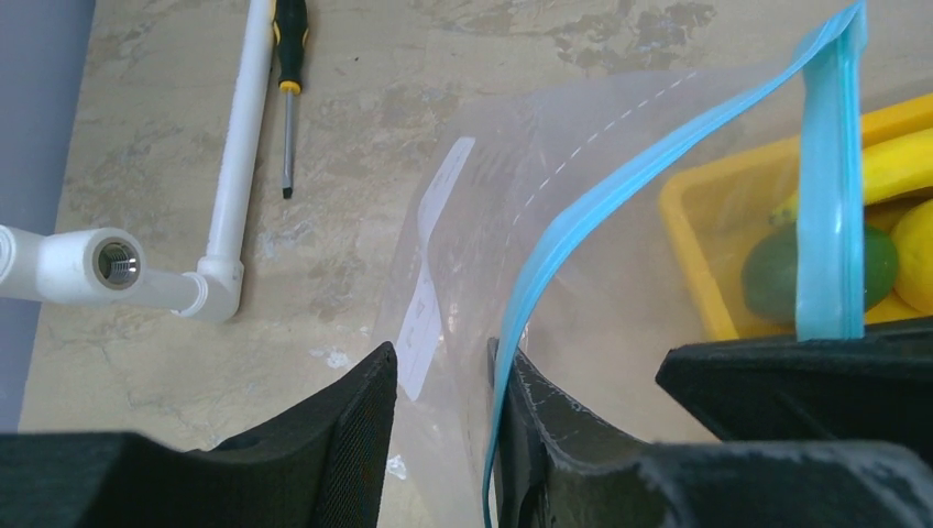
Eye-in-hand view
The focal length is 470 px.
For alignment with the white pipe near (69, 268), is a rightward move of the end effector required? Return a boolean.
false
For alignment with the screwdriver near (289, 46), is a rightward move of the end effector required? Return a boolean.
false
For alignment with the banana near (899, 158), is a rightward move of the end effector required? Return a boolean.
true
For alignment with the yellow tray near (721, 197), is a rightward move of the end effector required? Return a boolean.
true
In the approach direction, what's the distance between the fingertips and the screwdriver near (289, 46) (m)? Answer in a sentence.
The approach depth from the fingertips to the screwdriver near (289, 46) is about 0.343 meters.
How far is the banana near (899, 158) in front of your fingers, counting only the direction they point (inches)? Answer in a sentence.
Ignoring sideways offset, the banana near (899, 158) is ahead of the fingertips along the tool axis by 5.5 inches.
